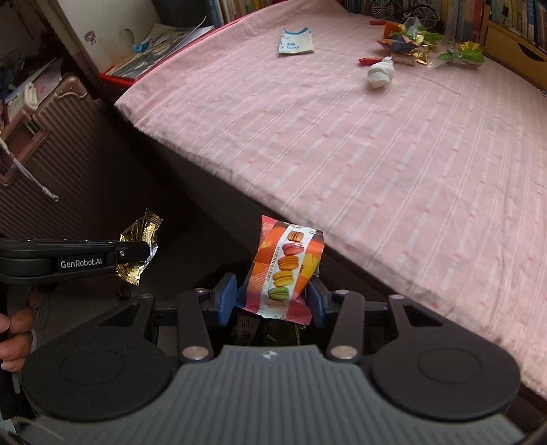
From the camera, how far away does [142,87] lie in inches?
14.13

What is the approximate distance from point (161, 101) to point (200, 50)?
13.1cm

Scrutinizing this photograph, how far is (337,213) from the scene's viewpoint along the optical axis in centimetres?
21.9

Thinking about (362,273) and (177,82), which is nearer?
(362,273)

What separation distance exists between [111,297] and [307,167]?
1.104 meters

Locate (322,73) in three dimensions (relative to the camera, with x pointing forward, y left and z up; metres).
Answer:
(0.330, -0.078, 0.214)

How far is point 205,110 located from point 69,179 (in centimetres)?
51.1

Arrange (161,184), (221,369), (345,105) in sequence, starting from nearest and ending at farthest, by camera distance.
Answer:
1. (221,369)
2. (345,105)
3. (161,184)

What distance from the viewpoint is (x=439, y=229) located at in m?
0.190

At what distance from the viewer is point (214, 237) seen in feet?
3.269

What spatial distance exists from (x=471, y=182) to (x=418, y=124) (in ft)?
0.308

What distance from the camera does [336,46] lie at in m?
0.372

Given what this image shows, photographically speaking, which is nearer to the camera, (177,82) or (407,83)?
(407,83)

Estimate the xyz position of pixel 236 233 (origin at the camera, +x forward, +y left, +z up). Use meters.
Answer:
(0.814, 0.108, -0.050)

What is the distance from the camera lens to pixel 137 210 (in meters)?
0.797

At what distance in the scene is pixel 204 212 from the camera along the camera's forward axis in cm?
105.2

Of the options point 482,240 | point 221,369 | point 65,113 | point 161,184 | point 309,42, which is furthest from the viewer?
point 161,184

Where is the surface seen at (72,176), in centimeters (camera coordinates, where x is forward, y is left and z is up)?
(54.9, 55.1, 11.6)

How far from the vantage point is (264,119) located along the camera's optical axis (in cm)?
29.7

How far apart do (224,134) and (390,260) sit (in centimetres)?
23.4

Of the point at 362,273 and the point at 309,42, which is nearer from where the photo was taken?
the point at 362,273

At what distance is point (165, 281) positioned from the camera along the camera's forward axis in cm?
94.6

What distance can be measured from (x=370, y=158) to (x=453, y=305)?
0.531ft
